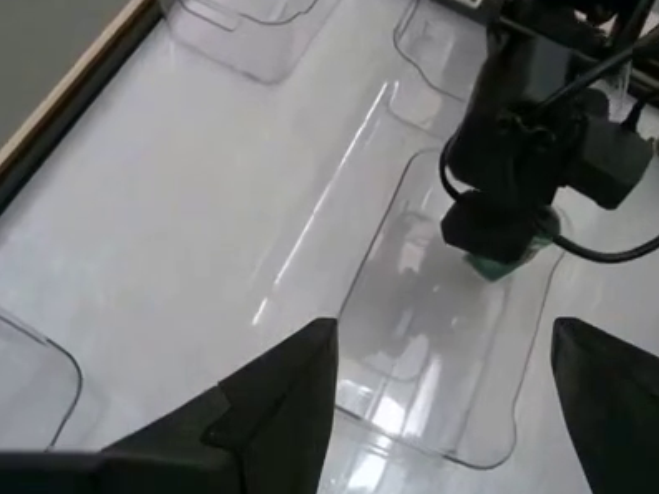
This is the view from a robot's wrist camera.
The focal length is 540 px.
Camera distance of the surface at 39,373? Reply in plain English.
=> The distance between the lens and the surface at 39,373 is 49.3 cm.
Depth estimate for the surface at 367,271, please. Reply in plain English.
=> The distance from the camera to the surface at 367,271 is 55.7 cm.
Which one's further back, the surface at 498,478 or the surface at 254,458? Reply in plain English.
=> Comparing the surface at 498,478 with the surface at 254,458, the object at greater depth is the surface at 498,478.
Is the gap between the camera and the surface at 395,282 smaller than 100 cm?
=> yes
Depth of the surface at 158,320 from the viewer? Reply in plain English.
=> From the viewpoint of this photo, the surface at 158,320 is 51.9 cm away.
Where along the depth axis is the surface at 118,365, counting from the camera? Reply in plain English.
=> The scene depth at the surface at 118,365 is 50.2 cm.
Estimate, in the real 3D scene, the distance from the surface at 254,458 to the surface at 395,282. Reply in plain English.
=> Measured point to point, the surface at 254,458 and the surface at 395,282 are 49.7 cm apart.
